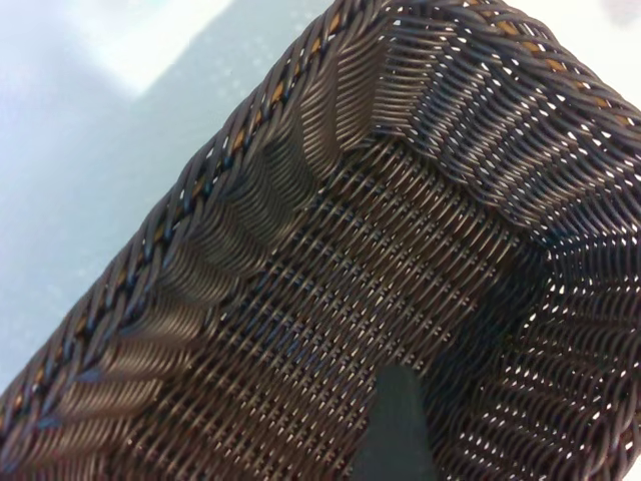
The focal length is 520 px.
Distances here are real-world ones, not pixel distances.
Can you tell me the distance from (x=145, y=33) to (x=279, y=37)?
6.0cm

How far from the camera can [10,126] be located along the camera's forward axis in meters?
0.223

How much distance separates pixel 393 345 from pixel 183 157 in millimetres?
125

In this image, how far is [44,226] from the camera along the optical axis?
22.3cm

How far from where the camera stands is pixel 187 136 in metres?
0.236

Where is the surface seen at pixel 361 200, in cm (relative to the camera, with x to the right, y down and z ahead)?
(1.5, -1.1, 22.2)

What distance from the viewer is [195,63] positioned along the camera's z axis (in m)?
0.238

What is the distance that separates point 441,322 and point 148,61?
0.573 ft

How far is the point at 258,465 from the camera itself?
0.214 meters

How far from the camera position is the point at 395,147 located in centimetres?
22.6

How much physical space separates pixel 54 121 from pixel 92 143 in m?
0.018

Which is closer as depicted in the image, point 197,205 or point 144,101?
point 197,205

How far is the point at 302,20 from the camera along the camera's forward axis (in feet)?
0.813

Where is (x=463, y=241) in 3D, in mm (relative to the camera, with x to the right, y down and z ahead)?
(60, 6, 229)

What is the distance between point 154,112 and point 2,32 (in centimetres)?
7.1

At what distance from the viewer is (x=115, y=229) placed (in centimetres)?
22.8

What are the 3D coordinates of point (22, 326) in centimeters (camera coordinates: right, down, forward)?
(-12.8, 4.2, 22.0)

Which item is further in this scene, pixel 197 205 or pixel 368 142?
pixel 368 142

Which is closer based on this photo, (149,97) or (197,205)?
(197,205)

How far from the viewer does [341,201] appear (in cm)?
22.1
